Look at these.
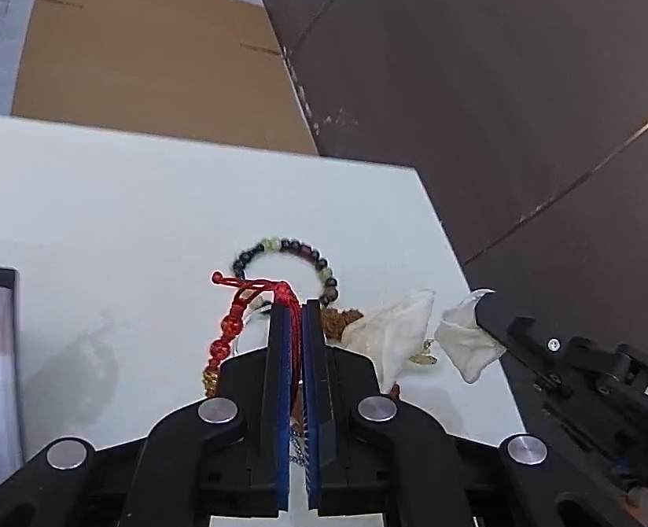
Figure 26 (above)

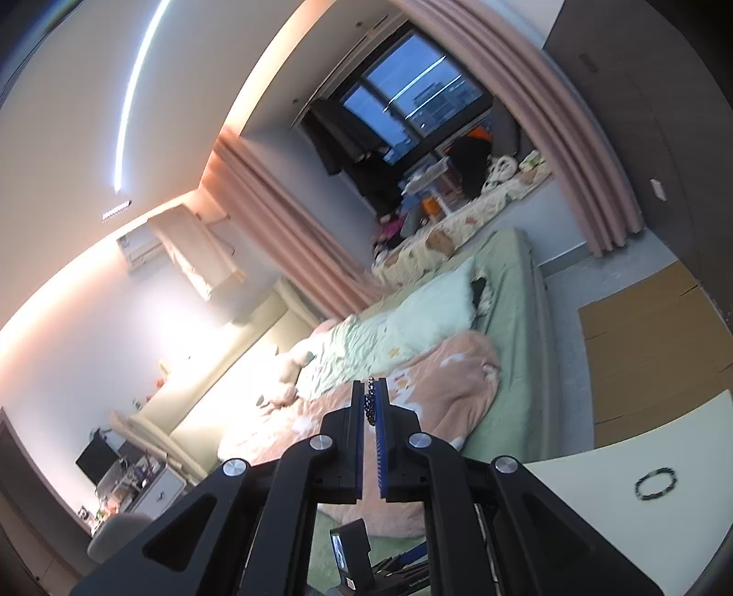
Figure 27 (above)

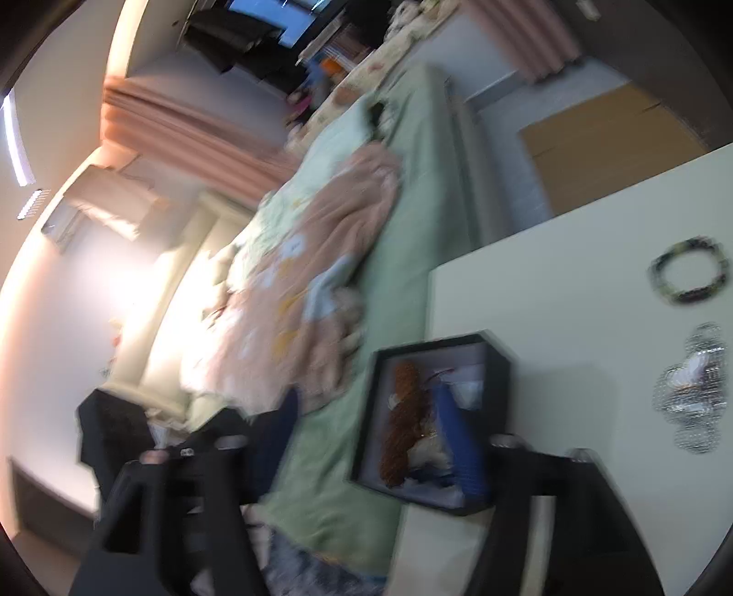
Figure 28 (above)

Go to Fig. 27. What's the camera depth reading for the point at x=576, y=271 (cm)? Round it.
137 cm
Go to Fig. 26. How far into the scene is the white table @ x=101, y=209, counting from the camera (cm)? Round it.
25 cm
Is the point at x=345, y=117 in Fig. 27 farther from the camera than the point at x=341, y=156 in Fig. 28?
Yes
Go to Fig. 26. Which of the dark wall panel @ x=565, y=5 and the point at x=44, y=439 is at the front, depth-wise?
The point at x=44, y=439
